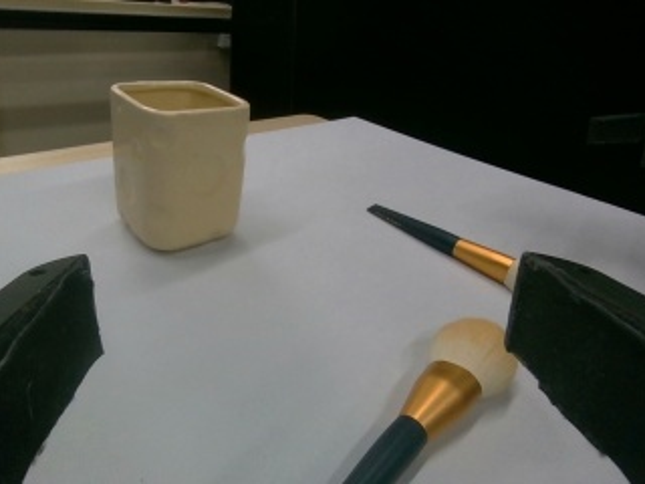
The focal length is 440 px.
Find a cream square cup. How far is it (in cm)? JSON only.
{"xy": [178, 119], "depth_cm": 27.5}
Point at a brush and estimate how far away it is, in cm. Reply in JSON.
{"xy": [470, 372], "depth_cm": 22.5}
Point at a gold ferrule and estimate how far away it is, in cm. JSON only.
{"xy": [446, 390], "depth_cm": 21.7}
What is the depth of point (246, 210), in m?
0.41
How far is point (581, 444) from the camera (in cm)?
22.3
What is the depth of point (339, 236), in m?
0.38
